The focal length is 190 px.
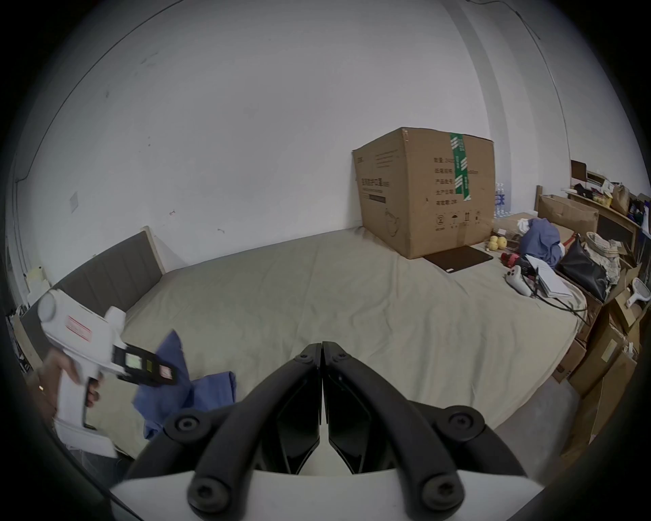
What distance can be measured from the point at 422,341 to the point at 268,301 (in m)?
0.470

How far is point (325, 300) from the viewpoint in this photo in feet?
1.868

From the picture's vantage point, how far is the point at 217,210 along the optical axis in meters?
1.086

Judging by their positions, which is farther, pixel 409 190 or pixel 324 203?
pixel 324 203

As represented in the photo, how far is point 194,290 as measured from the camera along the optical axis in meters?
0.769

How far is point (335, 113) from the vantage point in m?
0.965

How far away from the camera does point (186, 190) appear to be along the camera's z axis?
994mm

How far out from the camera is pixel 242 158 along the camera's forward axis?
3.274 feet

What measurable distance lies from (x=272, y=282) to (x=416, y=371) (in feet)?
1.917

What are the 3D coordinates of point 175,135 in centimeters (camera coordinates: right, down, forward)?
(-98.6, -82.1, 83.0)

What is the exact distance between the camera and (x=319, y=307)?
0.542 m

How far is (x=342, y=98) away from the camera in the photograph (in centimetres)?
92.6

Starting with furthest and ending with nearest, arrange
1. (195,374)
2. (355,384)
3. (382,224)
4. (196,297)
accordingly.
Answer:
(382,224) > (196,297) > (195,374) > (355,384)

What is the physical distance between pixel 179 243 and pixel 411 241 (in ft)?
4.674

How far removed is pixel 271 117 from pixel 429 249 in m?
1.127

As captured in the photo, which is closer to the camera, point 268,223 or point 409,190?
point 409,190

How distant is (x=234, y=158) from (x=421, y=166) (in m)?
1.028

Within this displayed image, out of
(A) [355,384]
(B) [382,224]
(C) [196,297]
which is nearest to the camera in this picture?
(A) [355,384]

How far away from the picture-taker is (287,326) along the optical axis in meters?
0.487

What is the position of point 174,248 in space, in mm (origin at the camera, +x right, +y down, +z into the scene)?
(-1089, -92, 1112)

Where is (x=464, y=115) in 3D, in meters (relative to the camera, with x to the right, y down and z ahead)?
(1.151, -1.203, 1.013)

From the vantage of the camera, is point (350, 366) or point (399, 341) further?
point (399, 341)

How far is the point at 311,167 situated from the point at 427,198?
734 mm
